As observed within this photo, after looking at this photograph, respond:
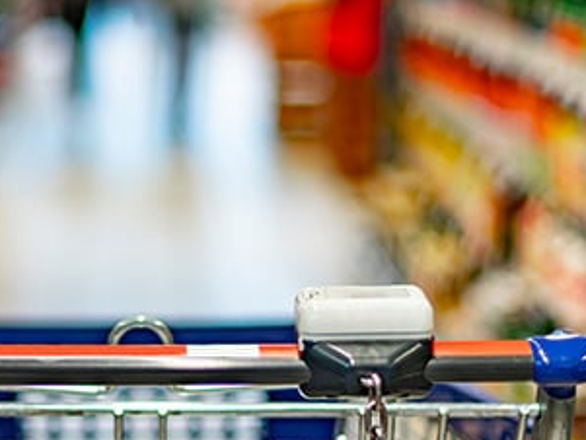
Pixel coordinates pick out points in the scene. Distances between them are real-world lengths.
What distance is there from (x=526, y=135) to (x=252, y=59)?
10.5 meters

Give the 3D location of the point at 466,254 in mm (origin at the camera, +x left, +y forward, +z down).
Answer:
(-588, 5286, 117)

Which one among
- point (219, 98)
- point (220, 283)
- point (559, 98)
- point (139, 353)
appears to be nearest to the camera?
point (139, 353)

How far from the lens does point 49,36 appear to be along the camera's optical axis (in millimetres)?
16829

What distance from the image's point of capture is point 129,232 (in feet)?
23.6

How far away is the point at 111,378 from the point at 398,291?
0.30 metres

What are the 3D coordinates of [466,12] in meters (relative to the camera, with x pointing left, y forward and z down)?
(-0.63, 5.68, -0.76)

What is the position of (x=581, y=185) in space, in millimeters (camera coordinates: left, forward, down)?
(-753, 4102, -88)

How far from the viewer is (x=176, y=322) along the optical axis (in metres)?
2.22

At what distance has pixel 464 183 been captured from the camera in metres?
5.60

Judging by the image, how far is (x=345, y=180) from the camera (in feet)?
27.8

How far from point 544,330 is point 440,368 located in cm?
275

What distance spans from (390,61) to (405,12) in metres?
0.40

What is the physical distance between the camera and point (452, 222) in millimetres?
5637

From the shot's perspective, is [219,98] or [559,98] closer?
[559,98]

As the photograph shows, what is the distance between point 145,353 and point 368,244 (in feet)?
16.5

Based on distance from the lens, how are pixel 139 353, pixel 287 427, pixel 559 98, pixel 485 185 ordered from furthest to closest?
pixel 485 185, pixel 559 98, pixel 287 427, pixel 139 353

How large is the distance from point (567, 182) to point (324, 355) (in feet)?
9.35

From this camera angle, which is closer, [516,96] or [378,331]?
[378,331]

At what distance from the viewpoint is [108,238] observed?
23.2 feet

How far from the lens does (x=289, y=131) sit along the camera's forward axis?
977cm

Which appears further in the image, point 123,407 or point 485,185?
point 485,185

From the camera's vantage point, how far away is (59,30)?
55.6 ft
